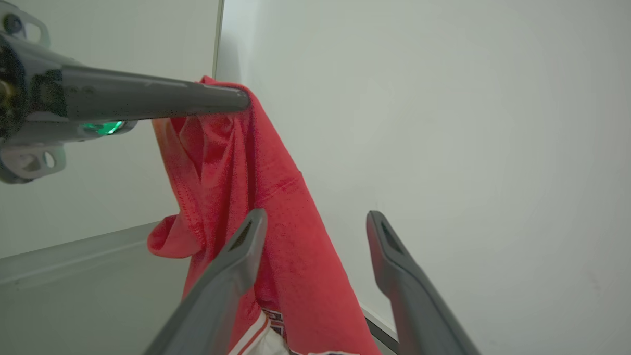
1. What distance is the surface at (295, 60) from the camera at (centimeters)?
Roughly 81.0 centimeters from the viewpoint.
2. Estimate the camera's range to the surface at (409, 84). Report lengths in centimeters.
About 58.7 centimeters.
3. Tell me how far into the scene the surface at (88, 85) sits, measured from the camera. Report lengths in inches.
Depth: 4.2 inches.
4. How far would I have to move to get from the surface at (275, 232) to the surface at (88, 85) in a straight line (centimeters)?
The distance is about 10.7 centimeters.
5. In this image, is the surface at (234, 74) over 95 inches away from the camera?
nope
